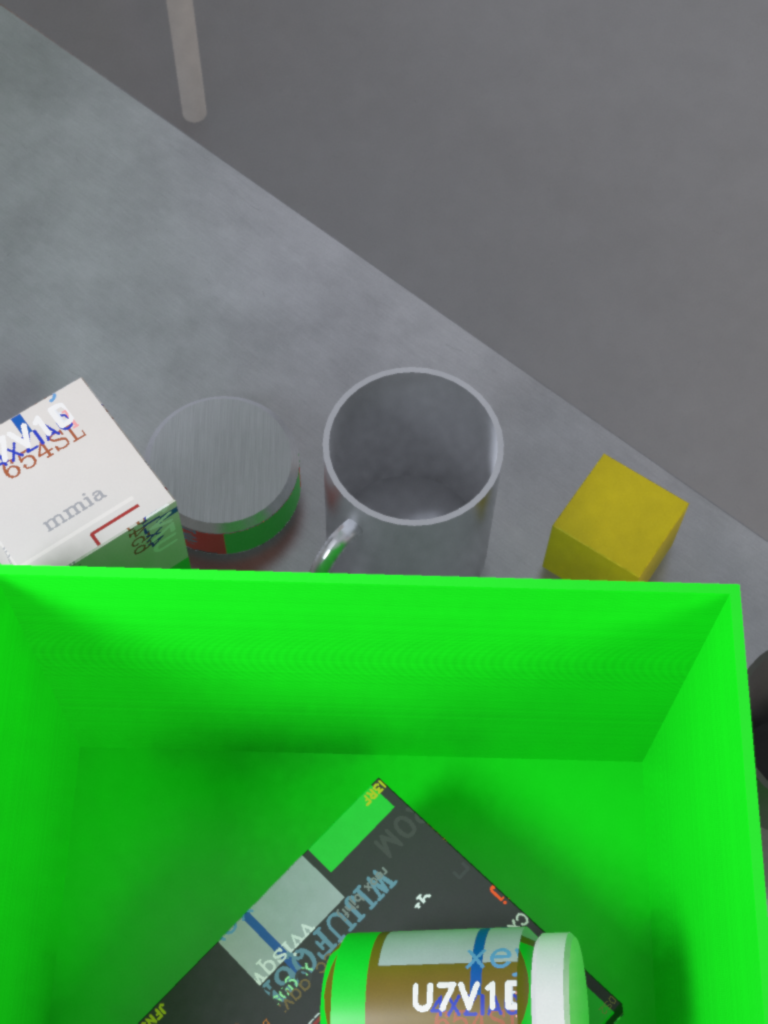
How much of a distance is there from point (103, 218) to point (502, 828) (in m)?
0.447

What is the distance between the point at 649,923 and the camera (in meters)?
0.791

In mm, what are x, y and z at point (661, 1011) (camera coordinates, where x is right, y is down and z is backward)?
(131, 237, -756)

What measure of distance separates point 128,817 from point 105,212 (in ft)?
1.257

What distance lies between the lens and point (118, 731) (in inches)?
31.62

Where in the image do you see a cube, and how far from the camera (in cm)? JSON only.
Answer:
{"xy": [614, 527], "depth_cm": 83.3}

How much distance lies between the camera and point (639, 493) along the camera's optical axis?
2.763ft

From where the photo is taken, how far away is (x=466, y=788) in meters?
0.820

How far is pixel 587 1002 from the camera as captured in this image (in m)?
0.683

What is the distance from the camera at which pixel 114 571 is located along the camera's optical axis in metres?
0.634

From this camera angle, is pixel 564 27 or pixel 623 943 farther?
pixel 564 27

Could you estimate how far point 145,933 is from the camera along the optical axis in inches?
30.90

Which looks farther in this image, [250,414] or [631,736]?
[250,414]

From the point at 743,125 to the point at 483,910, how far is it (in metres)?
1.367

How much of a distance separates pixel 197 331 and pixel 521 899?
0.380 metres

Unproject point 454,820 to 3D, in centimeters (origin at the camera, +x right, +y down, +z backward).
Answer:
(3.6, 15.7, -81.3)

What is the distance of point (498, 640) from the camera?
0.683m

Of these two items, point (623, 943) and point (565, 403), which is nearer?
point (623, 943)
